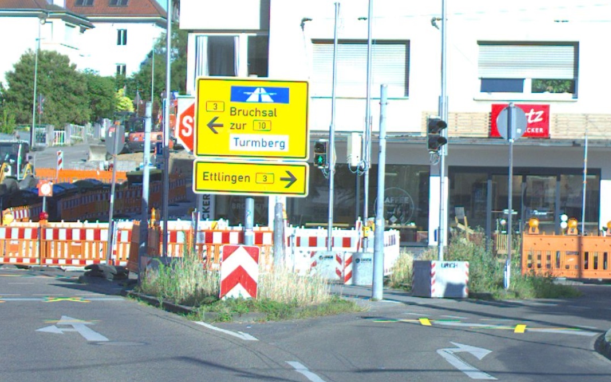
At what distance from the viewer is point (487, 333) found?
24440 mm

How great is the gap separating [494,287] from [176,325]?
9.11 metres

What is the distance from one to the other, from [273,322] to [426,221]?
23.5 m

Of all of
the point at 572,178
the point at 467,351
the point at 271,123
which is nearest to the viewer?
the point at 467,351

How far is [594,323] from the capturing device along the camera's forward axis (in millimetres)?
27217

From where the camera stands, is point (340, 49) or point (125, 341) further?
point (340, 49)

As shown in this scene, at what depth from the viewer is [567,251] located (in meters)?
42.2

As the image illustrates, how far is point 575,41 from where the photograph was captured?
48.7 metres

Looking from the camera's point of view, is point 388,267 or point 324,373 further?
point 388,267

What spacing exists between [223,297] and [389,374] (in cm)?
869

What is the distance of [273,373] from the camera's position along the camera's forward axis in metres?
18.4

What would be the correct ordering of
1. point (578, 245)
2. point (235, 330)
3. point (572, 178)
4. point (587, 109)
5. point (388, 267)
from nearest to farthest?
point (235, 330) → point (388, 267) → point (578, 245) → point (587, 109) → point (572, 178)

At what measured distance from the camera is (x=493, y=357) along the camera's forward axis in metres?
20.7

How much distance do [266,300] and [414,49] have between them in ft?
76.7

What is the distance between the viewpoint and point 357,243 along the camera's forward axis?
45554 mm

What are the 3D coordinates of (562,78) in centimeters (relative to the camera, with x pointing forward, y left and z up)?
(4890, -640, 278)

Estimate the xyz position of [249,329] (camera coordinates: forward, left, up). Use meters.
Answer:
(24.71, 0.70, -1.73)

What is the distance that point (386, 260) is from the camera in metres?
37.0

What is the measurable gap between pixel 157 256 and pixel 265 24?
14371 mm

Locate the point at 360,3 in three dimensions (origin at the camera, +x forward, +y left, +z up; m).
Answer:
(49.55, -1.38, 4.68)

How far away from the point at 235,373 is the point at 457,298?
13.9m

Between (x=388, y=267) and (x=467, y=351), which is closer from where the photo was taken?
(x=467, y=351)

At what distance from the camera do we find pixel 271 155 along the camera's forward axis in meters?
29.1
